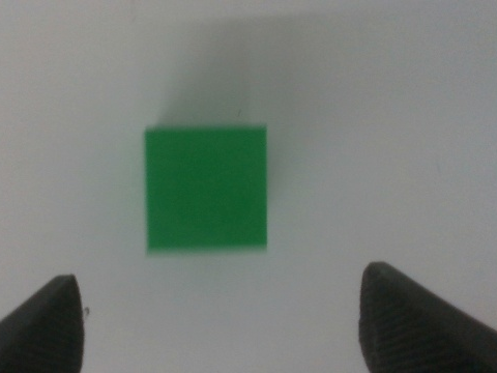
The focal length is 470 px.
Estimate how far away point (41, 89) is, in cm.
22.7
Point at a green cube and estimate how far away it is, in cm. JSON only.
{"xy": [206, 196], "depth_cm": 18.0}
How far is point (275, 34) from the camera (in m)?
0.23
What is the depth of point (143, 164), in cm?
23.3
